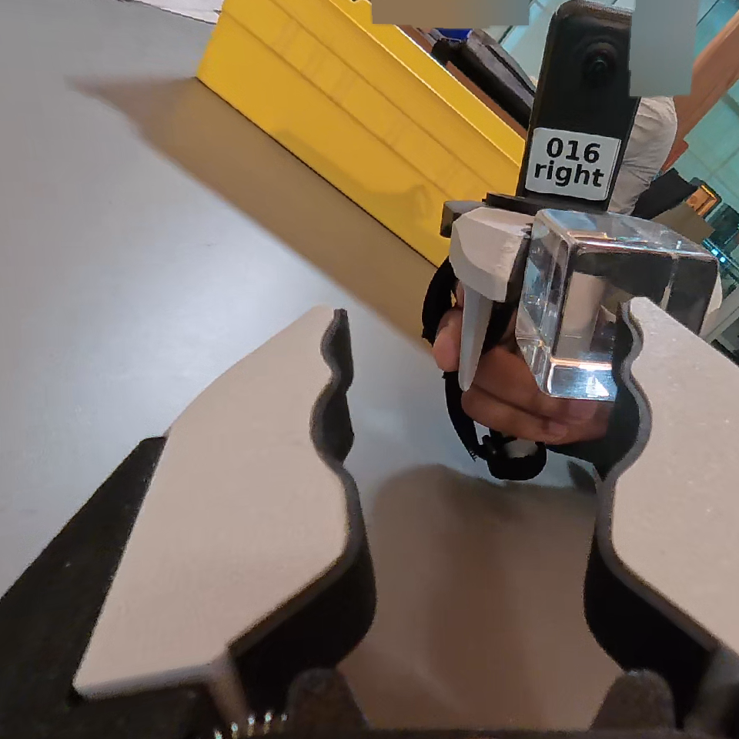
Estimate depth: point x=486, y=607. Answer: 235 mm
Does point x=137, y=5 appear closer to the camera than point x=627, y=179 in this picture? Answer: yes
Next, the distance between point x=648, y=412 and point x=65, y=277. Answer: 213 mm
